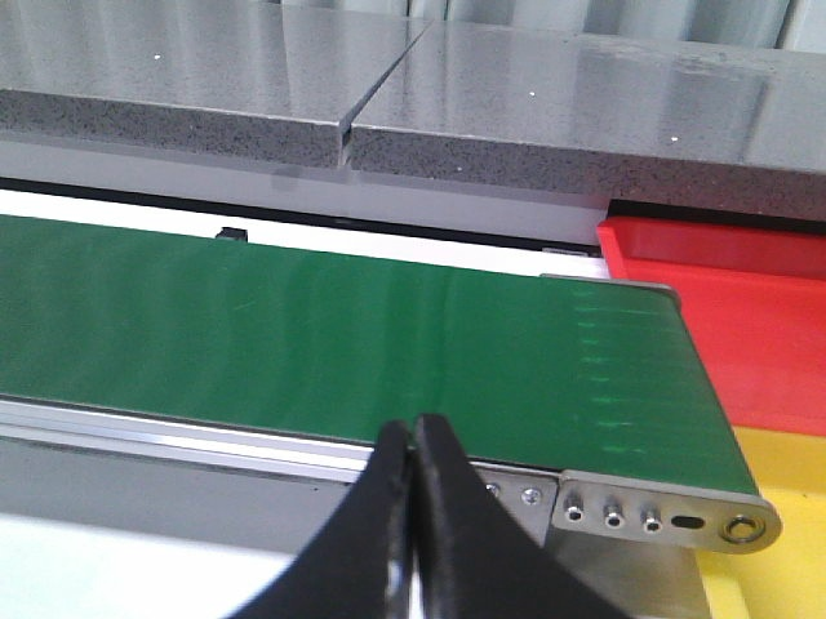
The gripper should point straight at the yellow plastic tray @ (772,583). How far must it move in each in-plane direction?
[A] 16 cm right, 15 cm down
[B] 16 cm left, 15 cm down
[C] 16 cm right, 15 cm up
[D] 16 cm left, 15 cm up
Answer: A
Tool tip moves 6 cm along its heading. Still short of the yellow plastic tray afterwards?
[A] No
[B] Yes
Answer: B
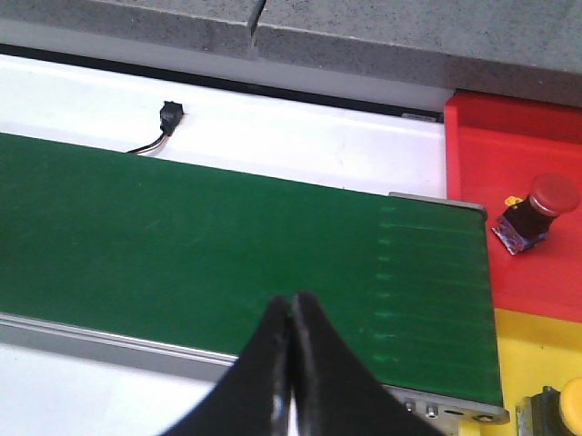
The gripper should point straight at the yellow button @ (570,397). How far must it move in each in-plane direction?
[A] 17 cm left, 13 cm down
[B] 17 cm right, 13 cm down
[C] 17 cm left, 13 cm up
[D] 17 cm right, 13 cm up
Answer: B
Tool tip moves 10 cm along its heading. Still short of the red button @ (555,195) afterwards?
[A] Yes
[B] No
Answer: A
